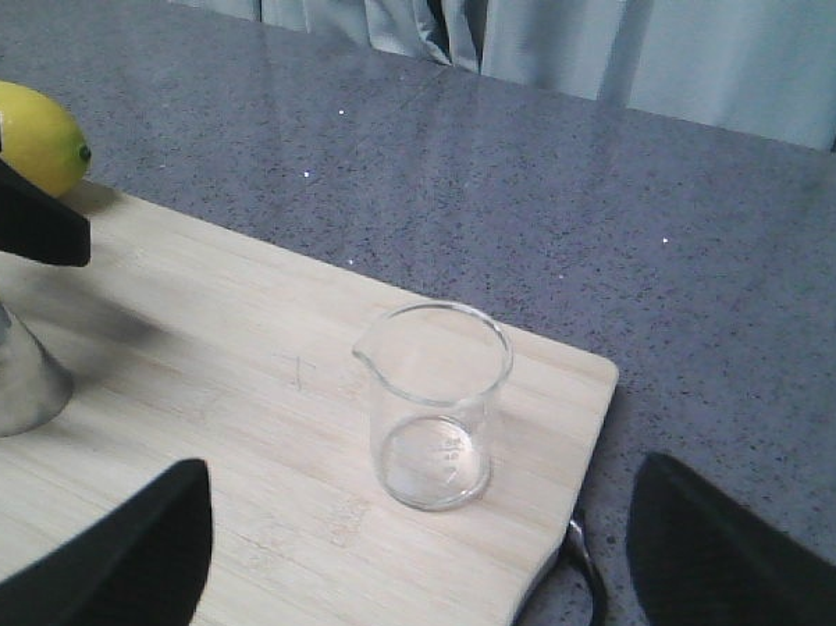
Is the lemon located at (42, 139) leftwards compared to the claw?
yep
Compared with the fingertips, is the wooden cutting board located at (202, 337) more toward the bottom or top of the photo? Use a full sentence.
The wooden cutting board located at (202, 337) is nearer the top of the photo than the fingertips.
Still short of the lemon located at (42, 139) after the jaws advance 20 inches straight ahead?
nope
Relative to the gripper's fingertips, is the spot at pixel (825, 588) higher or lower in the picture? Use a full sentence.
The spot at pixel (825, 588) is lower in the picture.
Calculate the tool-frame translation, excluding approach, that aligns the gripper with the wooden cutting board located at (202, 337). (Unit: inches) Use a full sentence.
The alignment correction needed for the wooden cutting board located at (202, 337) in gripper coordinates is 4.0 inches to the left and 1.7 inches down.
